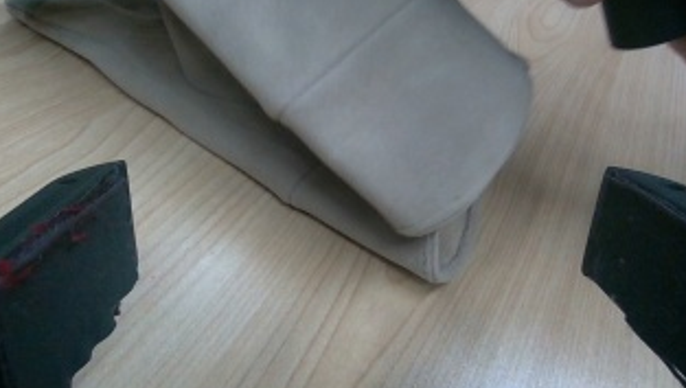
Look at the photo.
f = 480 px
The distance between the camera and the surface at (417,373) comes out to 0.138 meters.
The z-distance from the camera to the surface at (40,321) is 0.065 meters.
Straight-line distance, the surface at (246,343) to the surface at (141,14): 0.171 meters.
The z-distance from the camera to the surface at (42,165) is 0.164 meters.
The straight-line distance between the surface at (222,12) and the surface at (417,373) is 0.121 meters.
